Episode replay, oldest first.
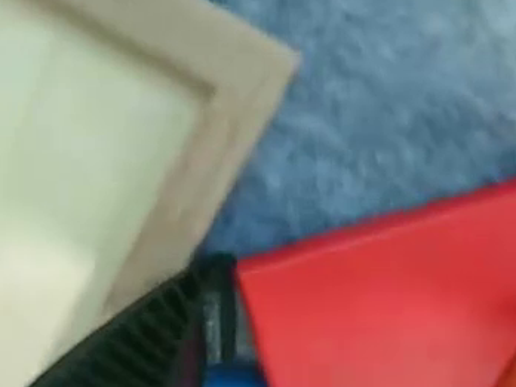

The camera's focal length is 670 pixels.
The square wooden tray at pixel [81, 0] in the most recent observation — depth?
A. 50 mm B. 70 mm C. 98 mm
C
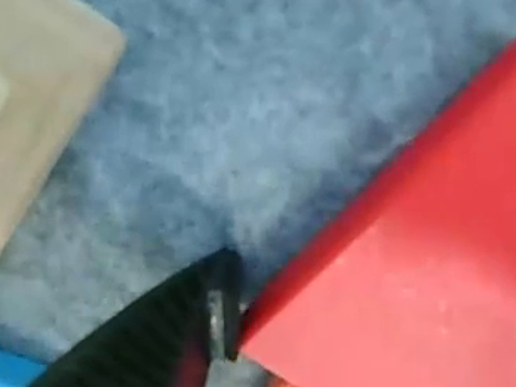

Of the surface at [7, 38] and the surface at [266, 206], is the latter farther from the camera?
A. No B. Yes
B
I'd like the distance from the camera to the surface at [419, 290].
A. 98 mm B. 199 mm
A
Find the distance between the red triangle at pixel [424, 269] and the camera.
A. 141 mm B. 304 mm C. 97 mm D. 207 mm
C
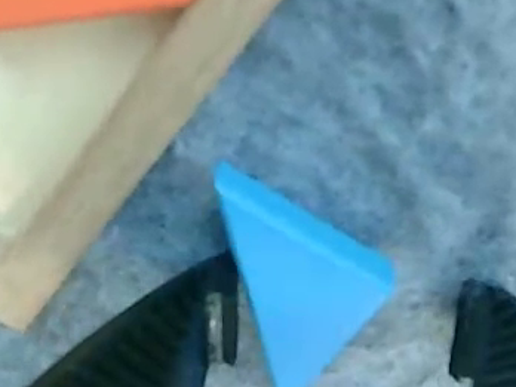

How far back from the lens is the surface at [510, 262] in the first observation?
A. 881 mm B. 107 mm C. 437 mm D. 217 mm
B
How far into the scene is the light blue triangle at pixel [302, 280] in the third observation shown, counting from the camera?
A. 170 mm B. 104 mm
B
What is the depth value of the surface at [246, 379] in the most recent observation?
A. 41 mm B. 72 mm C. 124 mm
C
